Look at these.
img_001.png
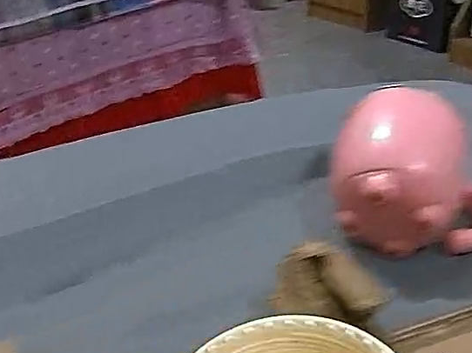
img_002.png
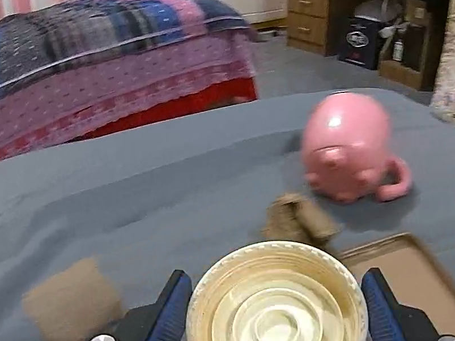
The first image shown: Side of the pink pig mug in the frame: right.
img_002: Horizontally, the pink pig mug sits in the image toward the right.
